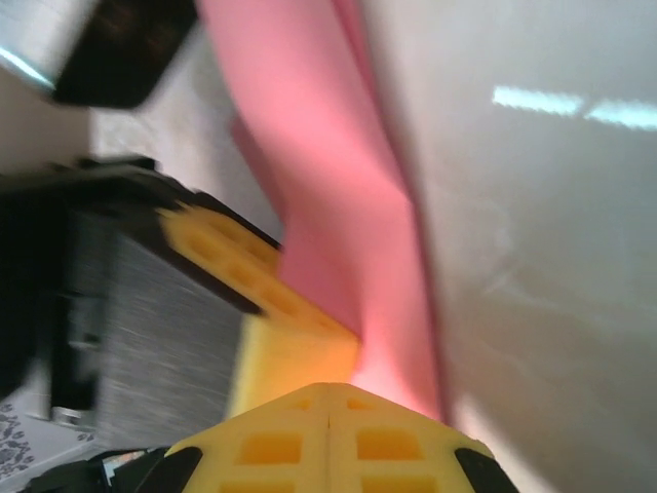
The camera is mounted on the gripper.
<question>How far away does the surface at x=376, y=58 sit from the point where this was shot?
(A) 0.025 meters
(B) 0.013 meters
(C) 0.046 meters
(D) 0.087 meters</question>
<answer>(D)</answer>
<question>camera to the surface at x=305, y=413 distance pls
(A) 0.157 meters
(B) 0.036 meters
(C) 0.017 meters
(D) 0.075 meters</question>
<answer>(D)</answer>
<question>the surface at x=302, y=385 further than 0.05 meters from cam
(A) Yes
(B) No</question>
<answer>(A)</answer>
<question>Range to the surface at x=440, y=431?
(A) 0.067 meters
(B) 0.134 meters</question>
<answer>(A)</answer>
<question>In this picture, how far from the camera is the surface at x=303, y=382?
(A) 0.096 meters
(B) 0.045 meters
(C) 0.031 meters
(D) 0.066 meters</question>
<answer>(A)</answer>
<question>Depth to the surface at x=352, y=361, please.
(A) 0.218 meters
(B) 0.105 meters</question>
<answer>(B)</answer>
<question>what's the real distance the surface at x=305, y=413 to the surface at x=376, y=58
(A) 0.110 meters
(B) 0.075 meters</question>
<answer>(B)</answer>
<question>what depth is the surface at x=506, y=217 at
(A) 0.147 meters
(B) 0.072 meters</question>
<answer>(B)</answer>
